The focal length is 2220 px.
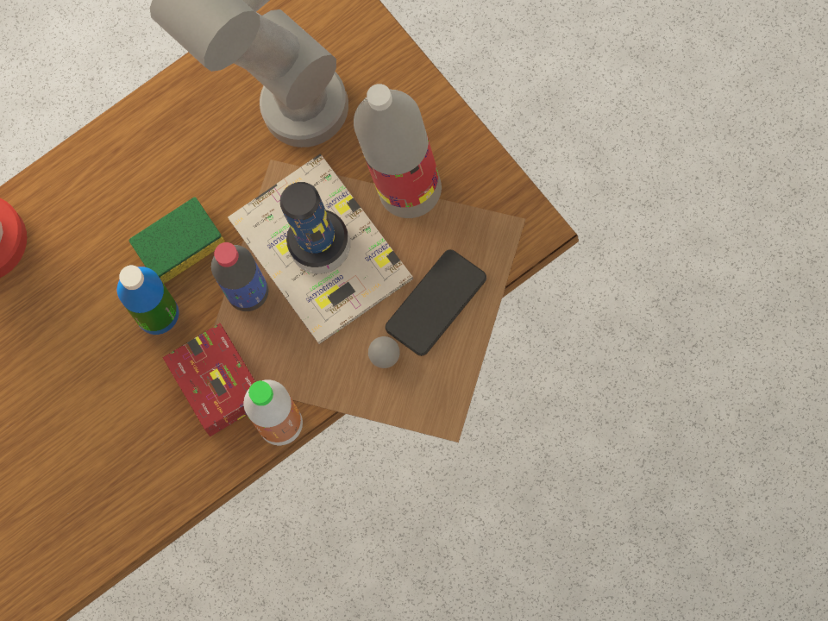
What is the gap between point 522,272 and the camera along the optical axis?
3.03 meters

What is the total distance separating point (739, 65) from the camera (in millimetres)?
3967

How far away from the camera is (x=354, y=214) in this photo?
3076 mm

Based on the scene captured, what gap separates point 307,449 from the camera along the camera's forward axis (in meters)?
3.83

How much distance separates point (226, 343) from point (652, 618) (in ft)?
3.37

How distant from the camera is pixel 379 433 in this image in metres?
3.82

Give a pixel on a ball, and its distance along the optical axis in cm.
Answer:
(384,352), 297.0 cm

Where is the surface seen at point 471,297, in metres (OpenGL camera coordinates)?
(0.078, 0.018, -3.017)

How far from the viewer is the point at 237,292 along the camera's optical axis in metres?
2.99

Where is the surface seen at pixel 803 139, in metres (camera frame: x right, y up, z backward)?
(0.684, 0.301, -3.905)

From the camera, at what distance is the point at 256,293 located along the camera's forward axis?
9.902 feet

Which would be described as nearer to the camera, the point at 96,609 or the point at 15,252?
the point at 15,252

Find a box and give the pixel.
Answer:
(211, 378)

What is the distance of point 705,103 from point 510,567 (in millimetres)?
903

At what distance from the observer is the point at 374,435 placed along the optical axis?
3824 millimetres

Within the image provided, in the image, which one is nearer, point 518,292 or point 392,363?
point 392,363

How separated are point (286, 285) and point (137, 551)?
41.4 centimetres

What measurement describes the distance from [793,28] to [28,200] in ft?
4.97
